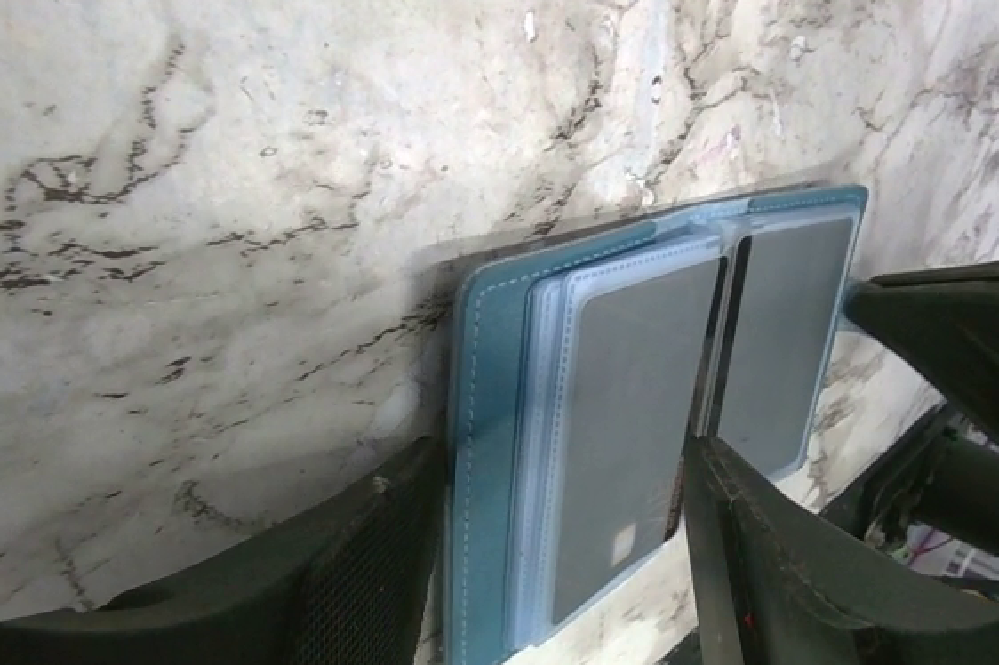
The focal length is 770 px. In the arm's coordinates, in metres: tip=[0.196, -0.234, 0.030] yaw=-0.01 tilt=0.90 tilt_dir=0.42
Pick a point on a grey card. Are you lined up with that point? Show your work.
Grey card: at (639, 324)
Going straight down, the gripper lands at: (520, 428)
Gap right in the image ≈ 0.034 m
Gap up in the image ≈ 0.011 m
Image right, in the arm's axes = (cos(yaw), sin(yaw)) = (cos(-0.01), sin(-0.01)) = (1.000, -0.010)
Image up, in the arm's axes = (-sin(yaw), cos(yaw)) = (0.010, 1.000)
Move = gap right × image right + gap up × image up = 0.034 × (1.000, -0.010) + 0.011 × (0.010, 1.000) = (0.034, 0.011) m
Target = tip + move = (0.196, -0.234) + (0.034, 0.011) = (0.230, -0.223) m
Distance to move = √(0.034² + 0.011²) = 0.036 m
Lined up (within 0.02 m)? 0.036 ≥ 0.02, so no
